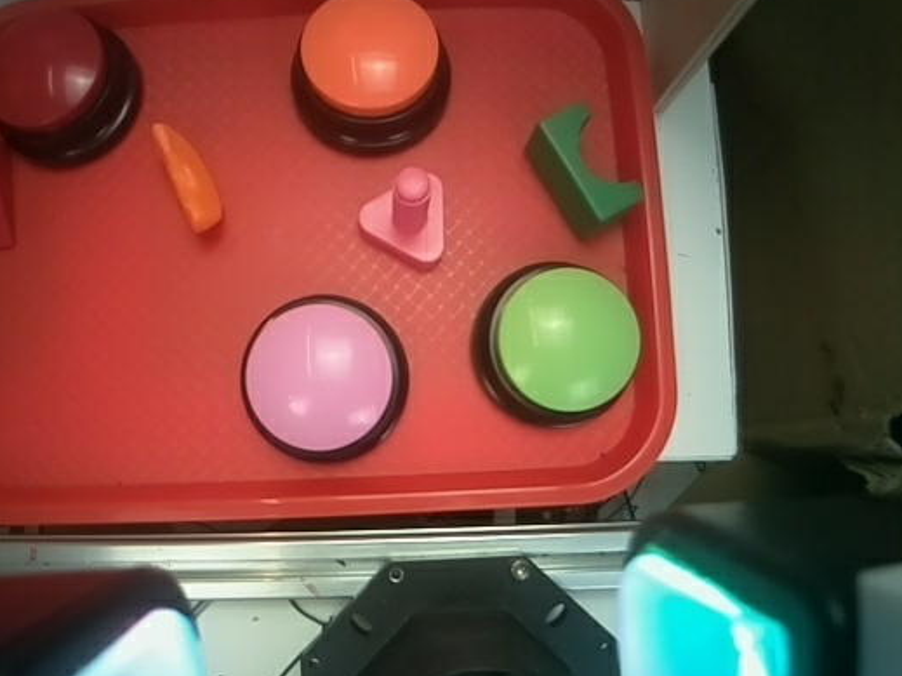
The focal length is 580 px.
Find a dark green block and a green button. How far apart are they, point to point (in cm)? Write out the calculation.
Dark green block: at (581, 172), depth ≈ 28.9 cm
Green button: at (563, 338), depth ≈ 27.4 cm
Difference across the image ≈ 8.7 cm
Depth difference = 28.9 - 27.4 = 1.5 cm
Total distance = √(difference across the image² + depth difference²) = √(8.7² + 1.5²) = 8.8 cm
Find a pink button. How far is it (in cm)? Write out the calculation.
Location: (325, 377)
Opposite edges: (242, 379), (405, 379)
Apparent size = 405 - 242 = 163 px
Actual size ≈ 7.6 cm
Depth = focal length × actual size / apparent size = 580 × 7.6 / 163 = 27.0 cm
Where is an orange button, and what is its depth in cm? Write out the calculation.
Location: (372, 63)
Opposite edges: (299, 53), (440, 53)
Apparent size = 440 - 299 = 141 px
Actual size ≈ 6.9 cm
Depth = focal length × actual size / apparent size = 580 × 6.9 / 141 = 28.4 cm
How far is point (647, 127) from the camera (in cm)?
30.5
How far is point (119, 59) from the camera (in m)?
0.285
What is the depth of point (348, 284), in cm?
30.2
